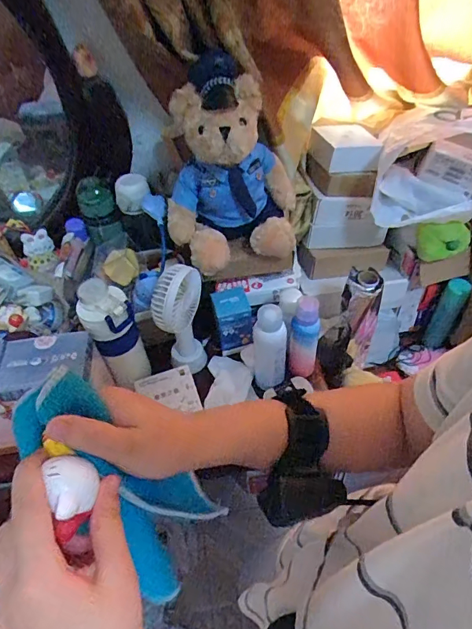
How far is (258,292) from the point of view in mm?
739

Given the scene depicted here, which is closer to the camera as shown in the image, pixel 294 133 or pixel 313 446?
pixel 313 446

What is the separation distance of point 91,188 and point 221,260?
278mm

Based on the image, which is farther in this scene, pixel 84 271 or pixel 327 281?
pixel 327 281

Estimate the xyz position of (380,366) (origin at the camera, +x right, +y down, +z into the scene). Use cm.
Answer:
(31.5, 11.3, 92.1)

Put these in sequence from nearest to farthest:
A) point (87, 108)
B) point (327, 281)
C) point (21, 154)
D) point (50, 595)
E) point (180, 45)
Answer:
point (50, 595) → point (180, 45) → point (87, 108) → point (327, 281) → point (21, 154)

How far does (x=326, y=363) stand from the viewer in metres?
0.878

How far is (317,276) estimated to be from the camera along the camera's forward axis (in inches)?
32.79

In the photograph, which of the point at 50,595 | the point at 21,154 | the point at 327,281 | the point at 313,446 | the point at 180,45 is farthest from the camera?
the point at 21,154

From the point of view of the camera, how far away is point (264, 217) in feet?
2.155

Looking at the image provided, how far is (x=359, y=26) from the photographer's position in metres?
0.627

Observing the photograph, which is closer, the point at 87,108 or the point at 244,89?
the point at 244,89

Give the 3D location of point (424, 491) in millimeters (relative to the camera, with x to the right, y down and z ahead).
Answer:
(104, 97, 233)

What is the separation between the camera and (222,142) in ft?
1.779

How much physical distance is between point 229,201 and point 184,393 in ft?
0.983

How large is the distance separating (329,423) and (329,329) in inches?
19.61

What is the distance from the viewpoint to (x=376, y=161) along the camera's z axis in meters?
0.762

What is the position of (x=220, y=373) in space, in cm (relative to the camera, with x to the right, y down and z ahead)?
(-2.5, 9.8, 70.0)

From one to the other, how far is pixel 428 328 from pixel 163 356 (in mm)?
582

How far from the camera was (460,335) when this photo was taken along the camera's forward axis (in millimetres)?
899

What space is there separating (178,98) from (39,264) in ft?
1.464

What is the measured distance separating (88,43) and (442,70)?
59.3cm

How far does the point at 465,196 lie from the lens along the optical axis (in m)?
0.749
